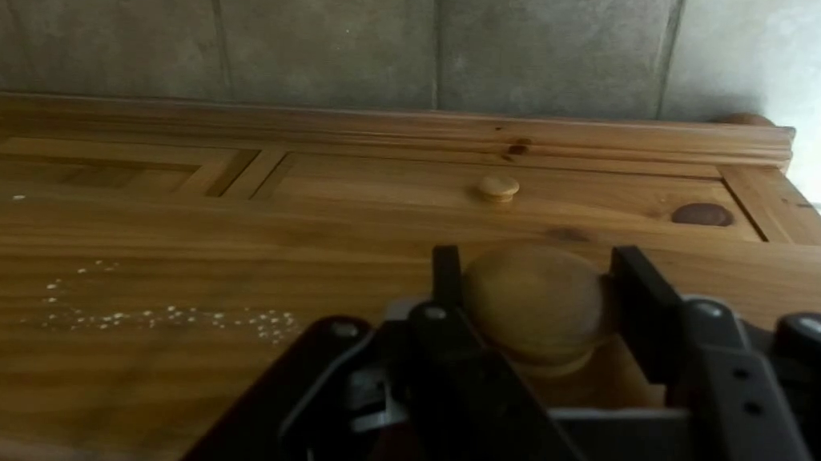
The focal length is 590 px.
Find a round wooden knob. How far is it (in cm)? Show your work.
Position in the image: (497, 188)
Edge pixels: (477, 188), (519, 188)
Span in the image = 519 − 477 = 42 px
Real span ≈ 4.5 cm
Depth = focal length × real span / span in the image = 590 × 4.5 / 42 = 63.2 cm
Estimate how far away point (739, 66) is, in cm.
77.6
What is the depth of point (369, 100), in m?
0.849
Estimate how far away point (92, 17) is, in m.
0.835
